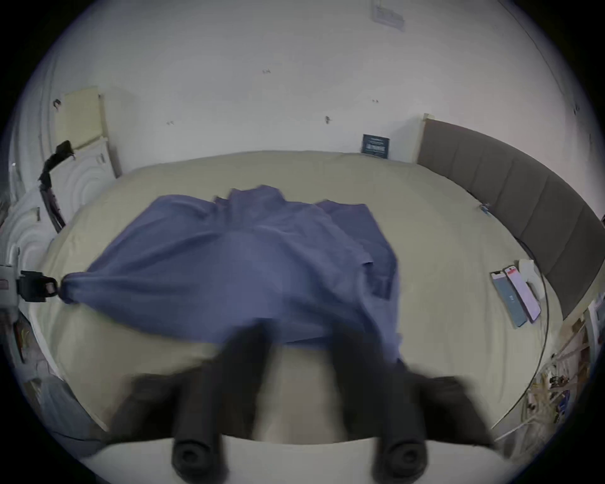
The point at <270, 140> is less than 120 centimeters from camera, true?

yep

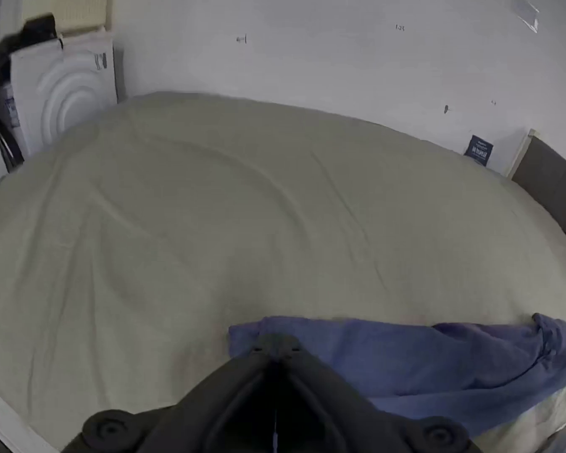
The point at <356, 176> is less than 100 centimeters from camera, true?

yep

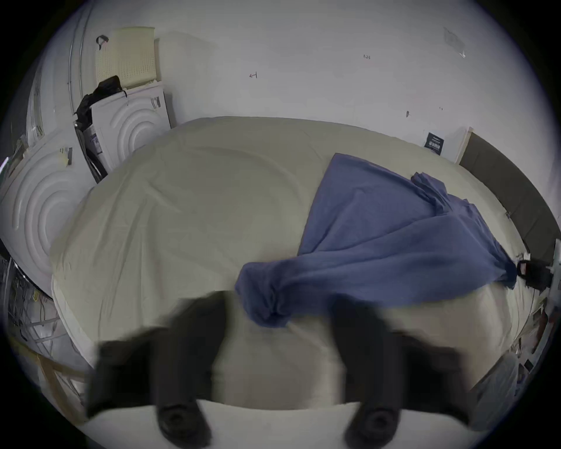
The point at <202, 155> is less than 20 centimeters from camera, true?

nope

